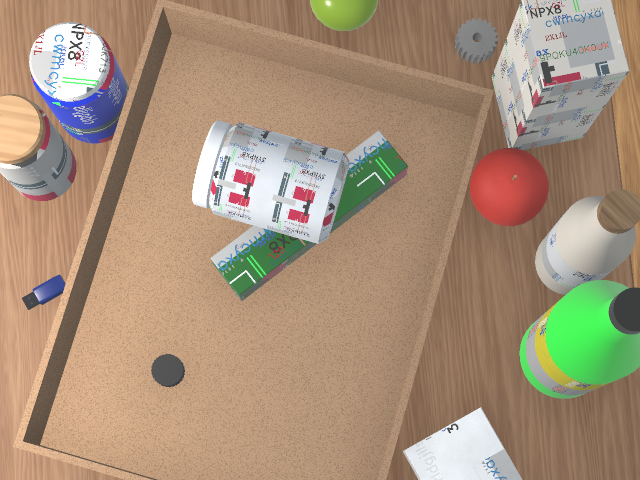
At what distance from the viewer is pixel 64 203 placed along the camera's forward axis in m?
1.283

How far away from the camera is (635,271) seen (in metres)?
2.053

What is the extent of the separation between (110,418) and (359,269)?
254 mm

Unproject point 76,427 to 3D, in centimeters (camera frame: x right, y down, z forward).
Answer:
(-21.1, 16.3, 124.4)

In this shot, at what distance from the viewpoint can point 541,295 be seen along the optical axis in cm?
126.6

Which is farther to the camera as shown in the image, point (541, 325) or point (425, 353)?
point (425, 353)

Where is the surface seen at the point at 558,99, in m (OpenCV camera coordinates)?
(0.189, -0.111, 1.133)

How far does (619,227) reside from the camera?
1.042m

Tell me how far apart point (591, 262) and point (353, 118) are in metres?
0.281

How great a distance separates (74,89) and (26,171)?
80mm

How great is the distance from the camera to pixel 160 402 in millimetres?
1247

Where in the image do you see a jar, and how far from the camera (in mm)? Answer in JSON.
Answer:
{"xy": [270, 180], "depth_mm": 1163}

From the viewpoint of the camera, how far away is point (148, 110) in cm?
129.5

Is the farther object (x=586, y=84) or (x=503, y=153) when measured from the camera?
(x=503, y=153)

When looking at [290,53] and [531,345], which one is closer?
[531,345]

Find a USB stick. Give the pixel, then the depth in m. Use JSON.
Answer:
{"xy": [45, 292], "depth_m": 1.259}

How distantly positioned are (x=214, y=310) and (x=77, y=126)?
0.654 feet

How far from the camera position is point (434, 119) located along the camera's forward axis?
50.89 inches

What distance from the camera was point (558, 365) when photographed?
109.9 cm
